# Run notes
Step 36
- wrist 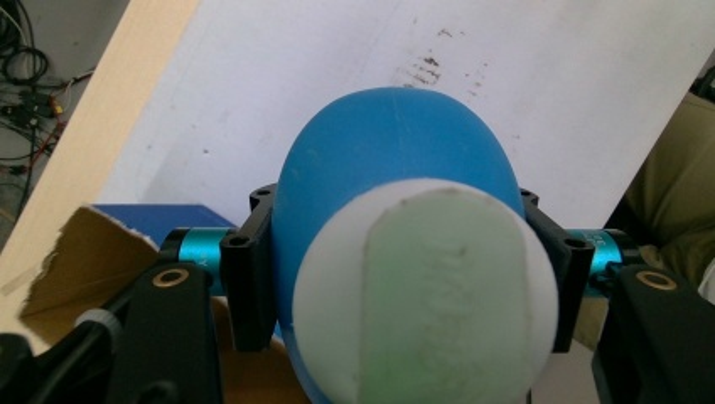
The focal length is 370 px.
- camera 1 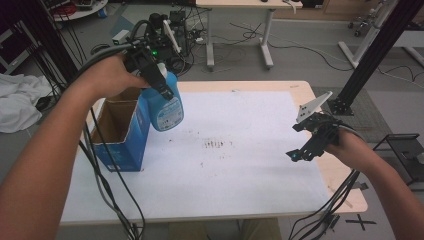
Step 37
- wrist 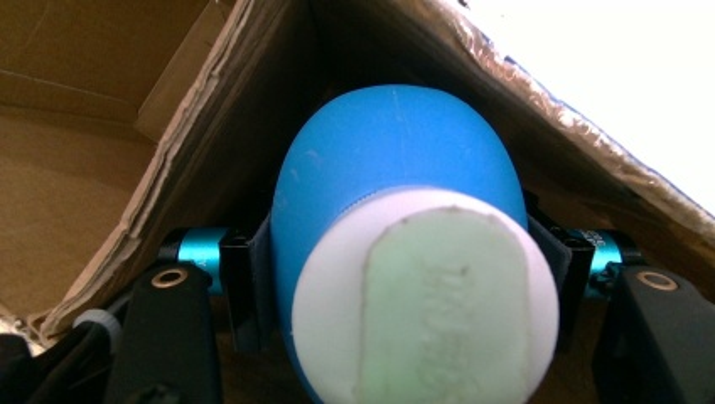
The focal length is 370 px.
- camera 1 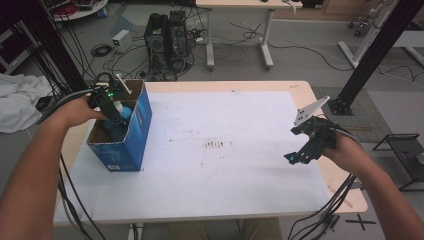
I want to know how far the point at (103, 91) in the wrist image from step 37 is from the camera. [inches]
8
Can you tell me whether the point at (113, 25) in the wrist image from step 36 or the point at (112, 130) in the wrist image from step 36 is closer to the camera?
point at (112, 130) in the wrist image from step 36
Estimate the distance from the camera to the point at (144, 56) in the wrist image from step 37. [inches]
8
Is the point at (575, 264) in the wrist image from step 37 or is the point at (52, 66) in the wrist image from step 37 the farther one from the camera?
point at (52, 66) in the wrist image from step 37
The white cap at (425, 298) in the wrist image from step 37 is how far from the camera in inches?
2
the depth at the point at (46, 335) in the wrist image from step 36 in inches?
10
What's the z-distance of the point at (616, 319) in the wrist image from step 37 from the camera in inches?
3
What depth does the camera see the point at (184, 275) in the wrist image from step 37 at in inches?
3
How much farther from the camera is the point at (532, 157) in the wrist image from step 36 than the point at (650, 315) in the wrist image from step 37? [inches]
12
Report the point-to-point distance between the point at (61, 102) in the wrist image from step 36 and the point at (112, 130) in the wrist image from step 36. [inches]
38
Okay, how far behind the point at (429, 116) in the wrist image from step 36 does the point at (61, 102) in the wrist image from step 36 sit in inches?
41
